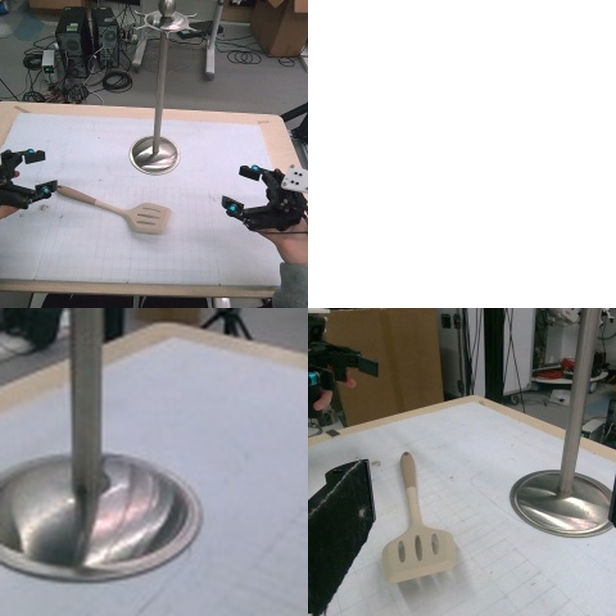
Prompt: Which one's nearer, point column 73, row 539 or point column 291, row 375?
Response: point column 73, row 539

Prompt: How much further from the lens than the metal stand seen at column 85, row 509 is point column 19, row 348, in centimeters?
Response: 198.4

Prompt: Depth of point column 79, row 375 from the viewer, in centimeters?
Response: 37.3

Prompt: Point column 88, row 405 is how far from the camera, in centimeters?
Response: 38.3

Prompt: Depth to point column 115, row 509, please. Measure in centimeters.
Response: 41.7

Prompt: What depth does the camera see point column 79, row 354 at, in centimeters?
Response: 36.8

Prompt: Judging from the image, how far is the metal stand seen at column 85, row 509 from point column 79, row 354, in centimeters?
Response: 10.1

